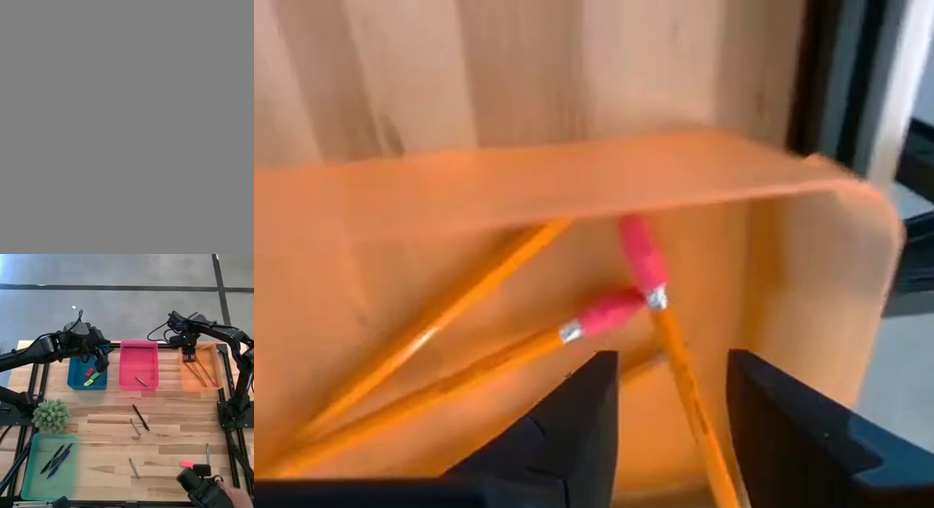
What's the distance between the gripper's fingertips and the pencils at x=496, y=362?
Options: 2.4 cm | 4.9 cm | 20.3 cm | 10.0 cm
10.0 cm

